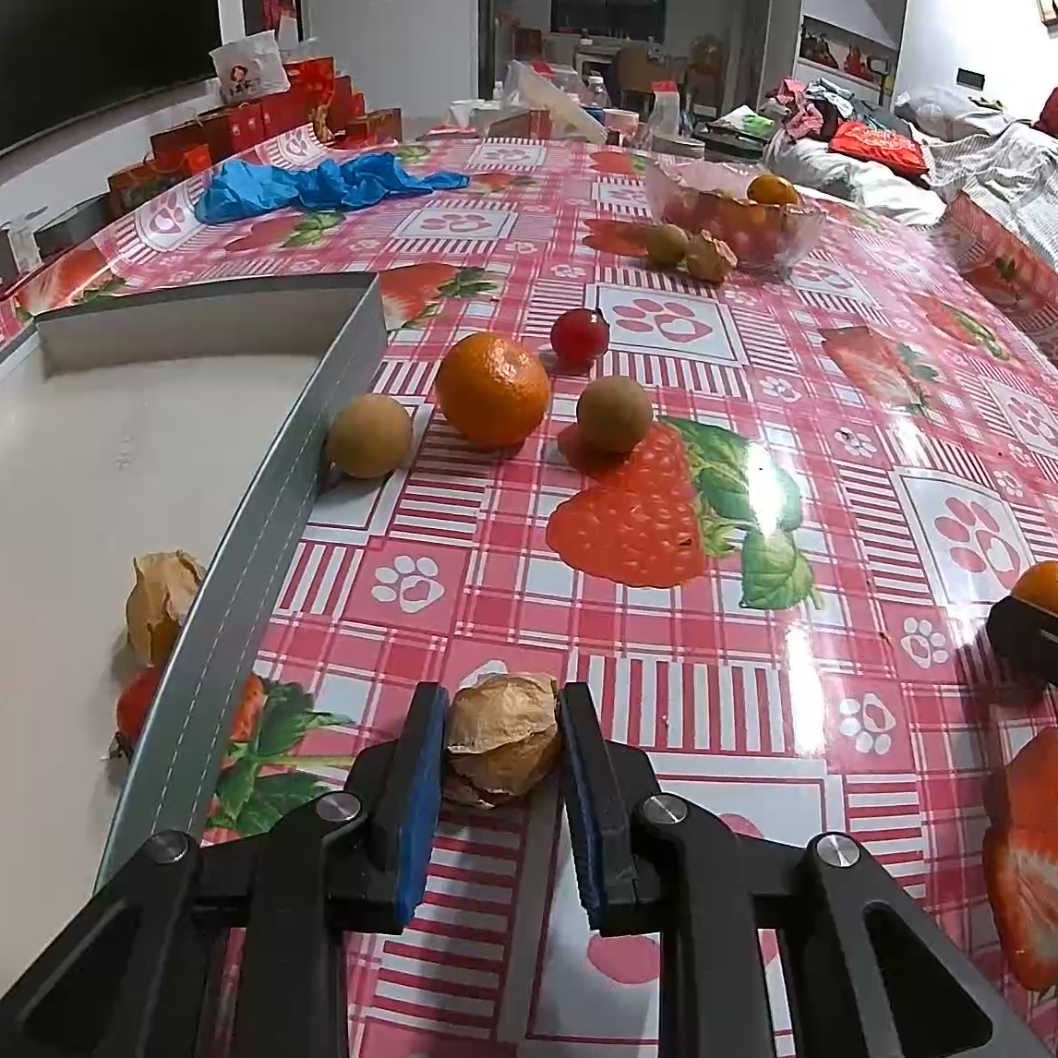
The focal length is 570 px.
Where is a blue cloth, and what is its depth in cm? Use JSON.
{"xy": [244, 187], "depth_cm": 37.1}
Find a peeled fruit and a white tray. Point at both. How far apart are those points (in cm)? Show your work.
Peeled fruit: at (366, 441), depth ~ 16.4 cm
White tray: at (120, 433), depth ~ 19.3 cm
Offset in the image plane ~ 11.8 cm
Depth offset = 19.3 - 16.4 = 2.9 cm
Straight-line distance = sqrt(offset in the image plane**2 + depth offset**2) = sqrt(11.8**2 + 2.9**2) = 12.2 cm
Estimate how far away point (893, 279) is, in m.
0.34
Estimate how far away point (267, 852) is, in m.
0.07
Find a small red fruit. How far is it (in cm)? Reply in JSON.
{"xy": [582, 333], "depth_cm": 21.0}
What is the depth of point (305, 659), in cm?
13.8
